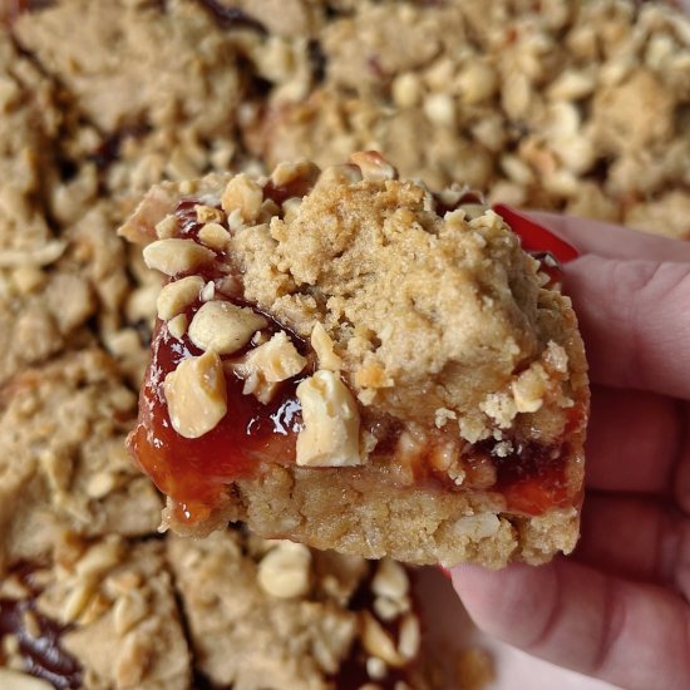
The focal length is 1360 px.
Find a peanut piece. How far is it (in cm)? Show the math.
Position in the image: (328, 423)
Endpoints: (323, 370), (333, 466)
Span in the image = √((333 − 323)² + (466 − 370)²) = 97 px
Physical span ≈ 1.2 cm
Depth = focal length × physical span / span in the image = 1360 × 1.2 / 97 = 16.8 cm
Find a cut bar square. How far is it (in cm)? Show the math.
Position in the image: (358, 366)
Endpoints: (121, 231), (580, 479)
Span in the image = √((580 − 121)² + (479 − 231)²) = 522 px
Physical span ≈ 7.0 cm
Depth = focal length × physical span / span in the image = 1360 × 7.0 / 522 = 18.2 cm
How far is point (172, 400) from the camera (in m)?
0.179
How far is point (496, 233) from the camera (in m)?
0.182
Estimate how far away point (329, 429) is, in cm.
17.4
